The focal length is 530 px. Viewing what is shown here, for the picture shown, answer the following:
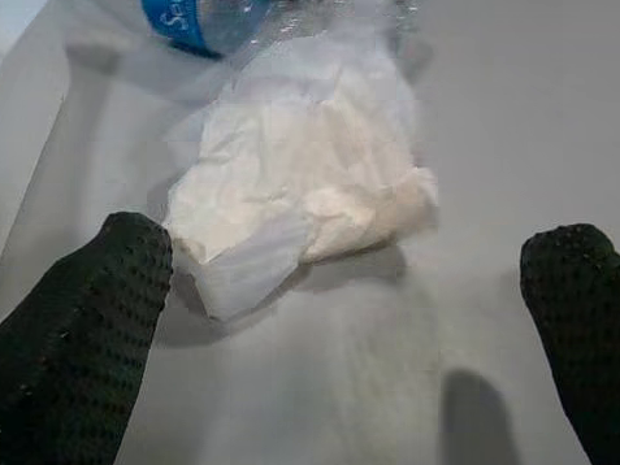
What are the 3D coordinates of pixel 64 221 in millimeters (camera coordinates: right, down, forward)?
(-60, -3, 128)

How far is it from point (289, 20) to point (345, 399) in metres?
0.116

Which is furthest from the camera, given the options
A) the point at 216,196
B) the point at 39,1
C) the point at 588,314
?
the point at 39,1

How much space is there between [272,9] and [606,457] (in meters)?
0.146

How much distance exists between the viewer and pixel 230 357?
0.358 ft

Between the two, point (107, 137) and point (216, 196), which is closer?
point (216, 196)

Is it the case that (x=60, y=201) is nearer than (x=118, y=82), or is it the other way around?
(x=60, y=201)

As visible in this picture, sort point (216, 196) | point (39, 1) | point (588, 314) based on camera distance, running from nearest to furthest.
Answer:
point (588, 314)
point (216, 196)
point (39, 1)

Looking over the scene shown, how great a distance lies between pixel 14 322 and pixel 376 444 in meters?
0.067

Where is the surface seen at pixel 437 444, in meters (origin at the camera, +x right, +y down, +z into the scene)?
(0.024, 0.040, 0.102)

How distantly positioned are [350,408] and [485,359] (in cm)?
3.2

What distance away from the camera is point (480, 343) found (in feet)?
0.382

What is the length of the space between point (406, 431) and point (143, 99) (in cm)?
12.4

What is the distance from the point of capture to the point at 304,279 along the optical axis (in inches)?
4.84

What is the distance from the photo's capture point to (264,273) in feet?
0.373

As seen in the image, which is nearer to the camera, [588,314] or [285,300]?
[588,314]

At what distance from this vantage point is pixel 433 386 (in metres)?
0.109

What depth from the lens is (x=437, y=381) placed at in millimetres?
110

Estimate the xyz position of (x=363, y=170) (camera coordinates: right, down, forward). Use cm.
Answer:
(1.2, -1.4, 12.2)

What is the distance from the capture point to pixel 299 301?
119 mm

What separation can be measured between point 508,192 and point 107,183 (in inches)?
4.37

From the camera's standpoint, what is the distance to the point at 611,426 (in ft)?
0.245

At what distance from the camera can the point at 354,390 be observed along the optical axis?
0.353ft
